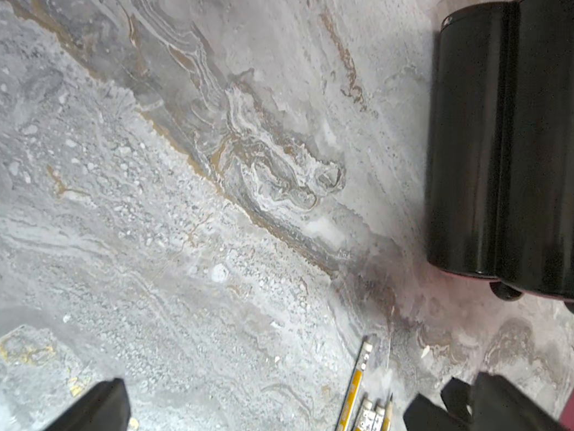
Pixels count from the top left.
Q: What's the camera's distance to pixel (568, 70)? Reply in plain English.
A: Maybe 8.5 in.
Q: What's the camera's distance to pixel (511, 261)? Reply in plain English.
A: Maybe 9.7 in.
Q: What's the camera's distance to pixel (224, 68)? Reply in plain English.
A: Maybe 8.1 in.
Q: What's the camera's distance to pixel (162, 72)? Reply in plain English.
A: Maybe 7.4 in.
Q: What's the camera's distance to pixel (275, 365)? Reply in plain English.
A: Maybe 9.7 in.
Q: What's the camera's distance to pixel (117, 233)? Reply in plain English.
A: Maybe 7.4 in.
